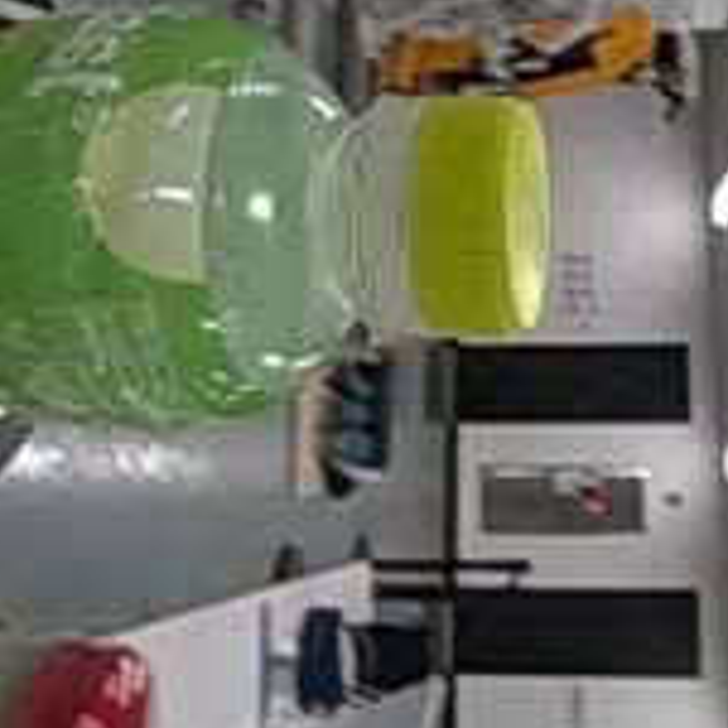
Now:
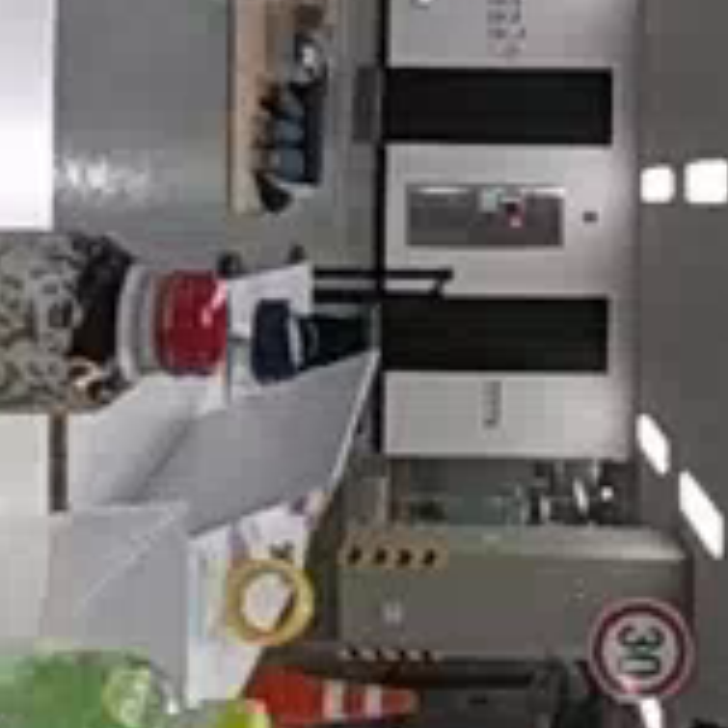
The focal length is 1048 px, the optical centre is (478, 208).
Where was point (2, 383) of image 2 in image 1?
out of view
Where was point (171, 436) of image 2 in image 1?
out of view
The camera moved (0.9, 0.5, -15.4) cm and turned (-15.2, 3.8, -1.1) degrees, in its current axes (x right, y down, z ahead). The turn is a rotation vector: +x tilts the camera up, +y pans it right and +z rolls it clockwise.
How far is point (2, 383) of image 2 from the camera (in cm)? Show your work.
Match in image 1: out of view, so can't triangulate
Depth ≈ 34.5 cm
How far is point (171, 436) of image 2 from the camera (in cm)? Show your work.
Match in image 1: out of view, so can't triangulate
Depth ≈ 117.0 cm
